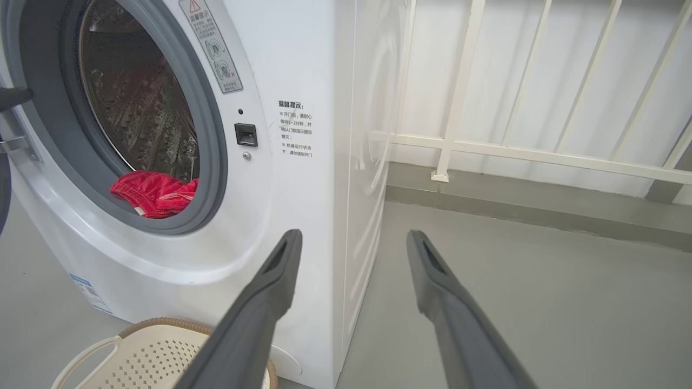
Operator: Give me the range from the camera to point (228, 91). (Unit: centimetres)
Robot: about 24.3 centimetres
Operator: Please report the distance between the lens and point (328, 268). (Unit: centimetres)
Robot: about 28.8 centimetres
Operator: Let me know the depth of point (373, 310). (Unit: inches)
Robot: about 23.4 inches
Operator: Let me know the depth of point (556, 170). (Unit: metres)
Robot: about 1.010 metres
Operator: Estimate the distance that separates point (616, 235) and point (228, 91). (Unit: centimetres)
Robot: about 119.0 centimetres
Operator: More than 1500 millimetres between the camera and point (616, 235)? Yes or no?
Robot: no
